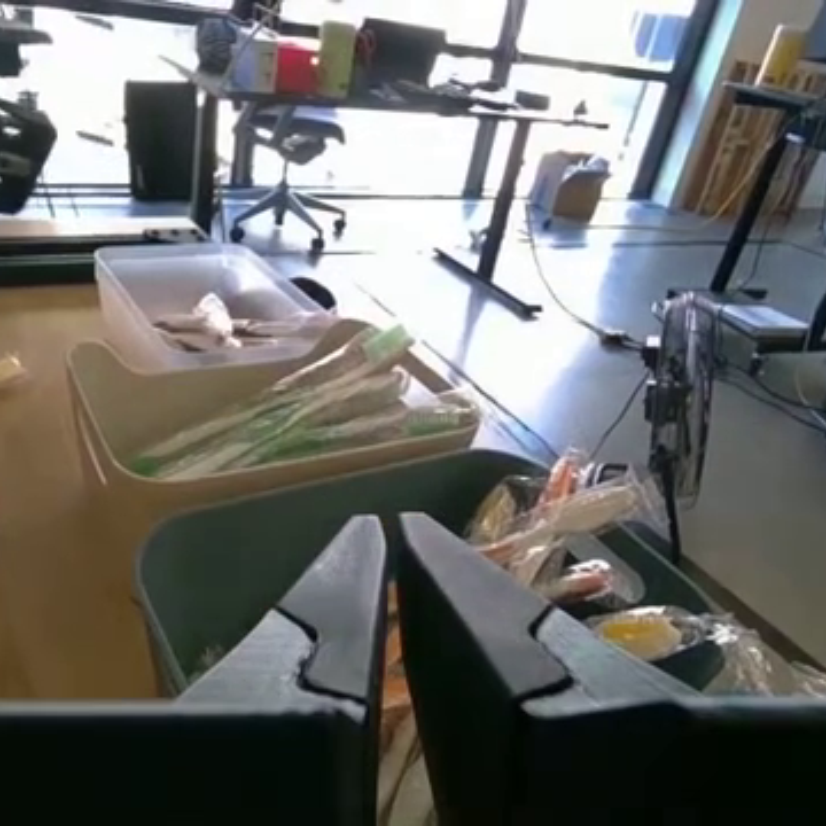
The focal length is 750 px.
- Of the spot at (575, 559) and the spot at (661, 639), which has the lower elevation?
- Of the spot at (575, 559) and the spot at (661, 639), the spot at (575, 559) is lower.
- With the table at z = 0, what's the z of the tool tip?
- The tool tip's height over the table is 19.9 cm.
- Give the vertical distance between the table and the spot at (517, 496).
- The spot at (517, 496) is 7.2 cm above the table.
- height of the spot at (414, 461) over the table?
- Relative to the table, the height of the spot at (414, 461) is 7.9 cm.
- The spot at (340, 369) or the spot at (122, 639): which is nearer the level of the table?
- The one that's lower is the spot at (122, 639).
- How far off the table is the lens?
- The camera is 26.8 cm above the table.
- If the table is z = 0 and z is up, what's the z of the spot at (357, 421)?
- The spot at (357, 421) is 5.6 cm above the table.
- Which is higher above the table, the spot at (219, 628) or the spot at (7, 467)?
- The one that's higher is the spot at (219, 628).
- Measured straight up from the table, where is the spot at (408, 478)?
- The spot at (408, 478) is 7.2 cm above the table.
